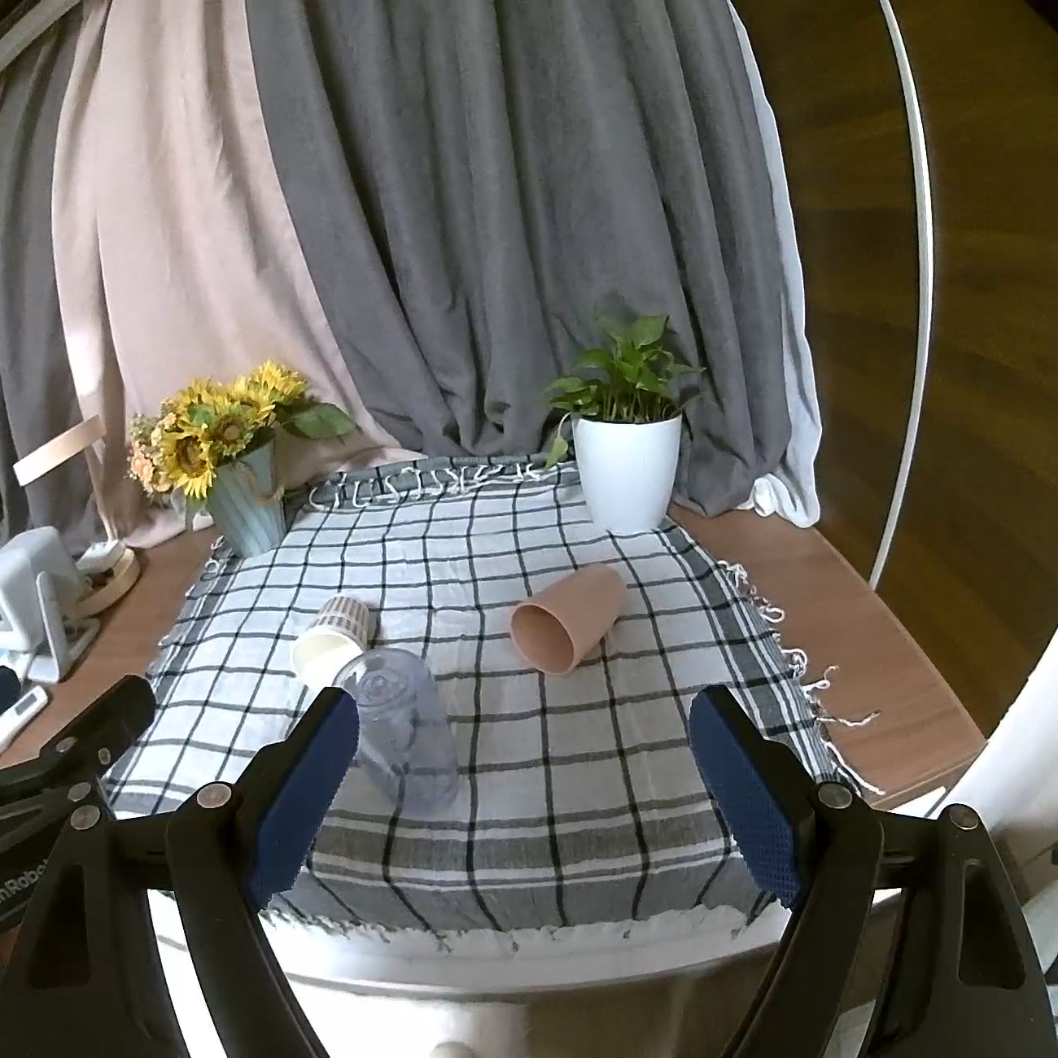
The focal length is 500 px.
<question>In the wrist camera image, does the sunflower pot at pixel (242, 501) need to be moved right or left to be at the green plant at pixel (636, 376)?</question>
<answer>right</answer>
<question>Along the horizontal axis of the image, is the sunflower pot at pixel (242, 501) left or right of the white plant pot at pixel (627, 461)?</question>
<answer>left</answer>
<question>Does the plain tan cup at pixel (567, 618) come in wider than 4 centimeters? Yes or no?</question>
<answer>yes</answer>
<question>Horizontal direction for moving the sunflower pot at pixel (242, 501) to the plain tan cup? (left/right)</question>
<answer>right</answer>
